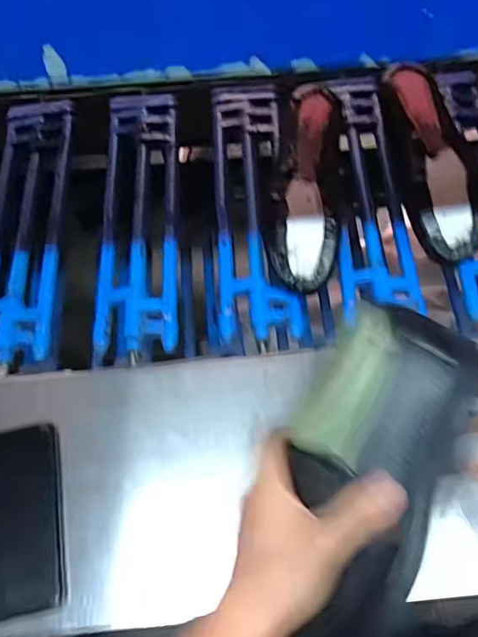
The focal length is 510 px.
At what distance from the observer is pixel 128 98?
767mm

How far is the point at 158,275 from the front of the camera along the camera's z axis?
0.619m

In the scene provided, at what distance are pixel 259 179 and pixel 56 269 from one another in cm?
27.9

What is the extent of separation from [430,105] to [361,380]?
0.438m

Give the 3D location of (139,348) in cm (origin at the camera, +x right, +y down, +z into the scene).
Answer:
(-10.8, 3.4, 57.9)

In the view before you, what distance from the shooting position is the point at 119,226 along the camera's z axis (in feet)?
2.193

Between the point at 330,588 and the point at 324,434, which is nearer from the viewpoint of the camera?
the point at 330,588

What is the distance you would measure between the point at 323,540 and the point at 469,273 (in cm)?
41.5

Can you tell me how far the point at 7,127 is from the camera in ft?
2.517

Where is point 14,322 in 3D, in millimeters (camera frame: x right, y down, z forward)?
(-253, 6, 610)

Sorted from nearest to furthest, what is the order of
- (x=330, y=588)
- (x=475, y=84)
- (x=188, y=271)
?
(x=330, y=588) < (x=475, y=84) < (x=188, y=271)

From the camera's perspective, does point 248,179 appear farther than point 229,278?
Yes

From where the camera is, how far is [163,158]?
71.1 centimetres

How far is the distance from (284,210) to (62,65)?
1.262ft

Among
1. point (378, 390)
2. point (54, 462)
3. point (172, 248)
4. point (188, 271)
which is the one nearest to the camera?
point (378, 390)

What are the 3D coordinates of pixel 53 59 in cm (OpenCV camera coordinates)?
(-6.9, -9.7, 20.5)

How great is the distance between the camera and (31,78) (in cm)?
21.1

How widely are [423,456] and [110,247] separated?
0.468 meters

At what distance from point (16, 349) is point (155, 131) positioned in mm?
349

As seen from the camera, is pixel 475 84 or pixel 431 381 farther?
pixel 475 84

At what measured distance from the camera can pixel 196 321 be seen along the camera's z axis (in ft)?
2.769

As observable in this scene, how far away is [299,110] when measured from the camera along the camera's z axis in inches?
24.24

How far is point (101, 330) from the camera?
0.589 m
